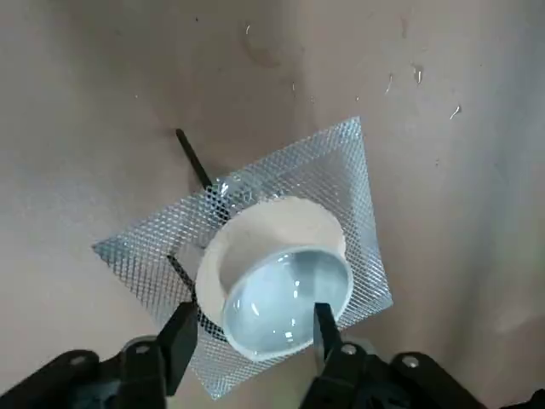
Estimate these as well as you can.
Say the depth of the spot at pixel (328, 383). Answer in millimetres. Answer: It's about 82 mm away.
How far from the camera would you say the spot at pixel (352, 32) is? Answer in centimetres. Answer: Its depth is about 27 cm.
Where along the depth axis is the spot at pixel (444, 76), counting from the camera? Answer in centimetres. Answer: It's 32 cm away.
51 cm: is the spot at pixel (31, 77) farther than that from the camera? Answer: No
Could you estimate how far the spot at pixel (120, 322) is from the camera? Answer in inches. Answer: Close to 12 in.
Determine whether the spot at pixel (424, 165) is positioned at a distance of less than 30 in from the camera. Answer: Yes
